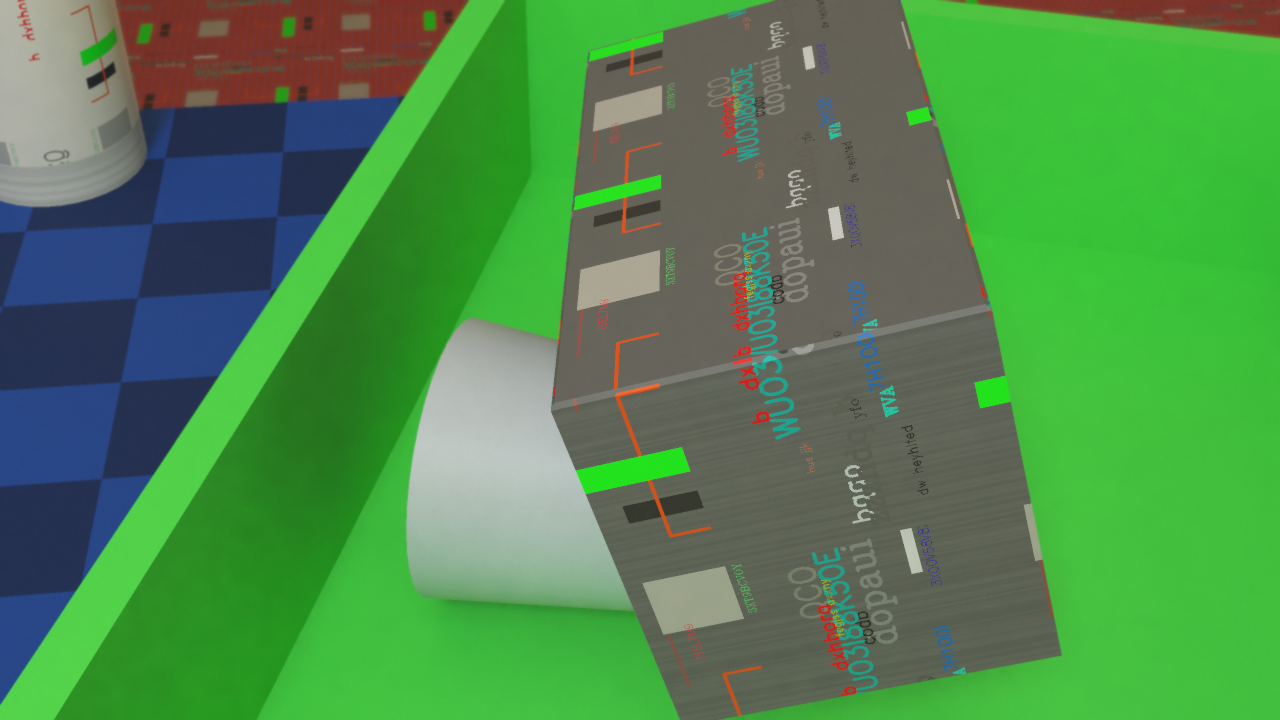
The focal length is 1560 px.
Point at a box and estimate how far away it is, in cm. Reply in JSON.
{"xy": [790, 367], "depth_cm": 23.3}
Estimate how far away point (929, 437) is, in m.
0.241
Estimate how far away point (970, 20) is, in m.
0.444
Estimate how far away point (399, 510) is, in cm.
39.1
